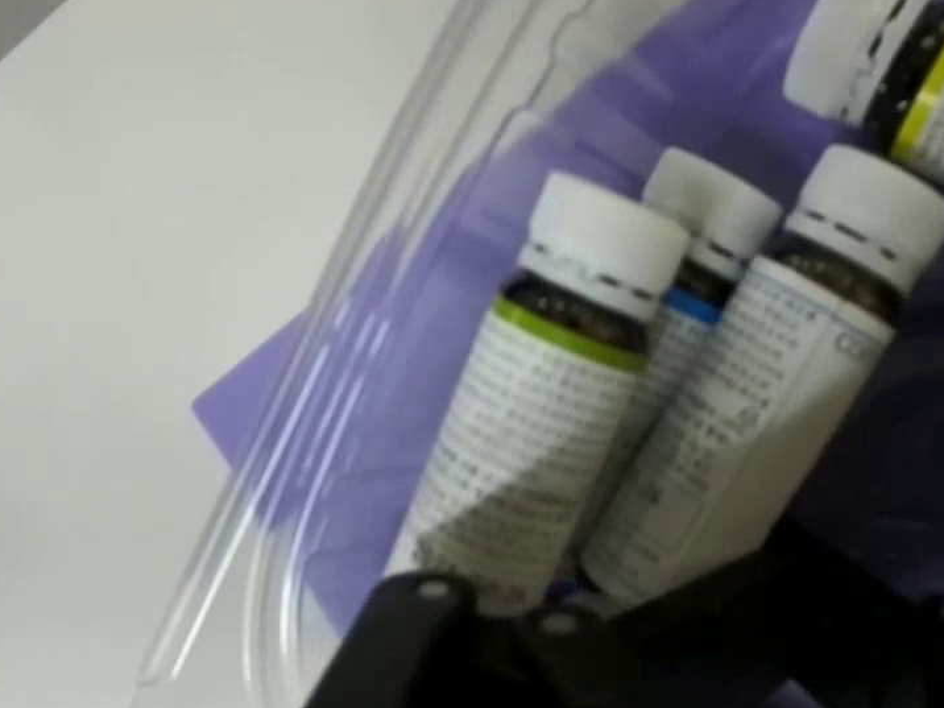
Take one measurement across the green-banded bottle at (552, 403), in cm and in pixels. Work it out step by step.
Real size ≈ 2.3 cm
Endpoints: (464, 366), (616, 430)
Apparent size = √((616 − 464)² + (430 − 366)²) = 165 px
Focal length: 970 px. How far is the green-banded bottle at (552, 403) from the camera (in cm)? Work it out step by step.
Depth = focal length × real size ÷ apparent size = 970 × 2.3 ÷ 165 = 13.5 cm
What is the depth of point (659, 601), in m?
0.13
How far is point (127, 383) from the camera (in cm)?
20.6
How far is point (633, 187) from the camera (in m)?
0.17
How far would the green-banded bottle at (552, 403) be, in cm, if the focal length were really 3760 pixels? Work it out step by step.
Depth = focal length × real size ÷ apparent size = 3760 × 2.3 ÷ 165 = 52.4 cm
